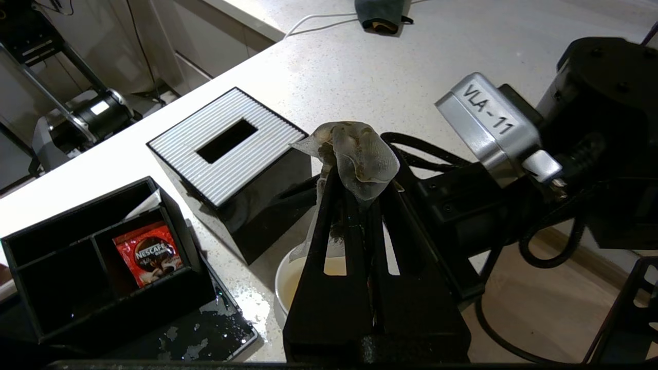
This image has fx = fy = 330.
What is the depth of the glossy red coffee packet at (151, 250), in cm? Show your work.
True span ≈ 6.1 cm
Opposite edges: (126, 263), (173, 241)
Span in pixels = √((173 − 126)² + (263 − 241)²) = 52 px
Depth = focal length × true span ÷ span in pixels = 330 × 6.1 ÷ 52 = 38.7 cm
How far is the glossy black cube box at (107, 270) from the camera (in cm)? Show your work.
True span ≈ 16.6 cm
Opposite edges: (80, 205), (135, 336)
Span in pixels = √((135 − 80)² + (336 − 205)²) = 142 px
Depth = focal length × true span ÷ span in pixels = 330 × 16.6 ÷ 142 = 38.6 cm
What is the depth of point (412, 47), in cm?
74.2
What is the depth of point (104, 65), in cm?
147.3
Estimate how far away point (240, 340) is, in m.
0.389
